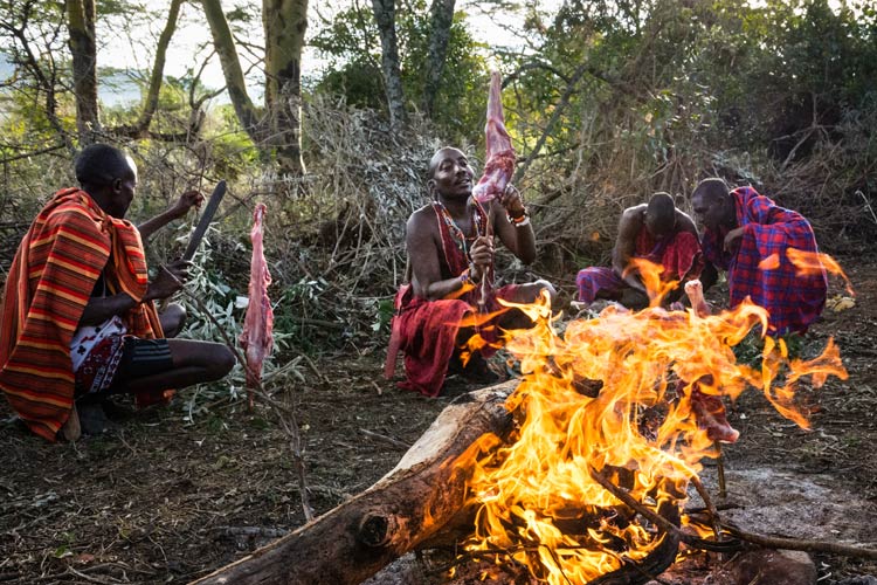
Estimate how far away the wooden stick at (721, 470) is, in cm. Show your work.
Endpoints: (718, 441), (723, 499)
Physical size ≈ 21.4 cm
Size in pixels = √((723 - 718)² + (499 - 441)²) = 58 px
Focal length ≈ 730 px
Depth = focal length · physical size / size in pixels = 730 · 21.4 / 58 = 269.3 cm
